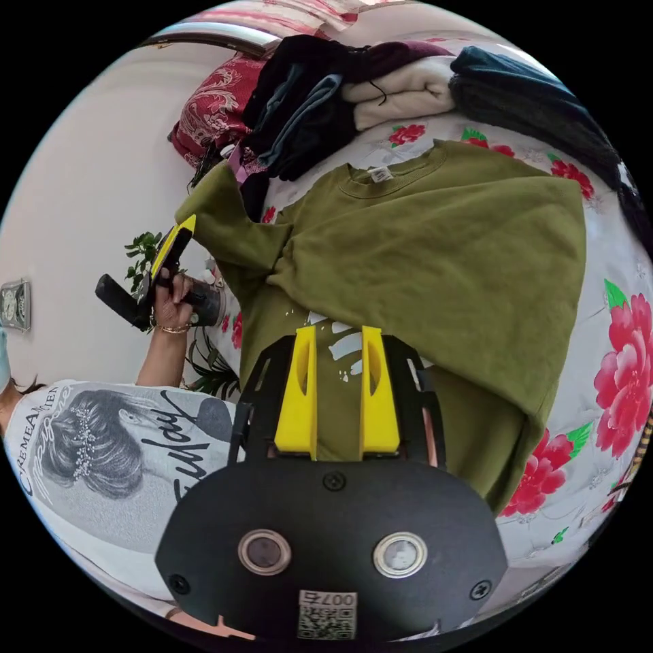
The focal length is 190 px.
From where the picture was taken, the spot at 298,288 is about 314 millimeters away.
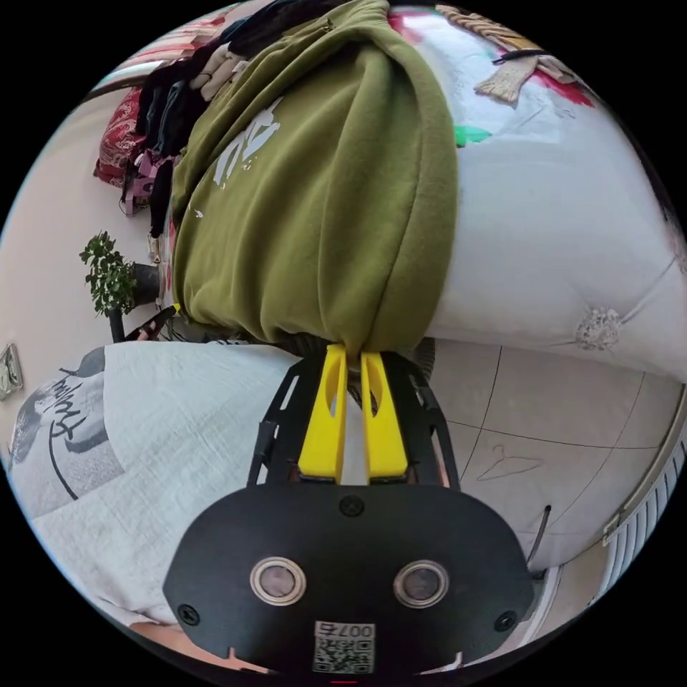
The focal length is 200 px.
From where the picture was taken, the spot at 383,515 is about 41 millimeters away.
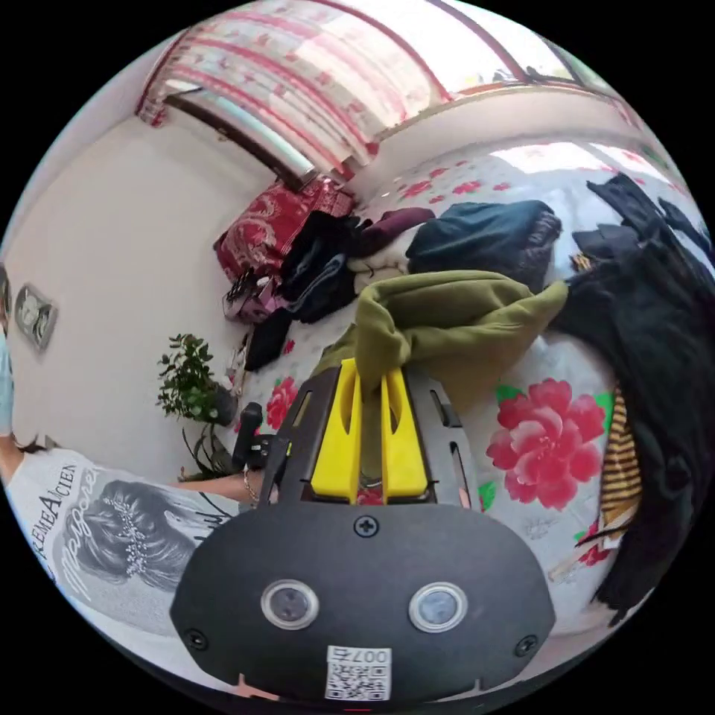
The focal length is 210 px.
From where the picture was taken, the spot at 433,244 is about 391 millimeters away.
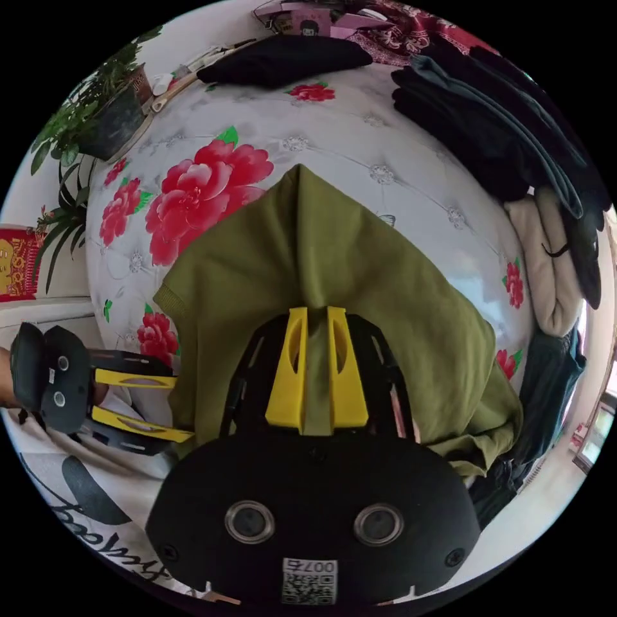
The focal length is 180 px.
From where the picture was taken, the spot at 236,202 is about 163 millimeters away.
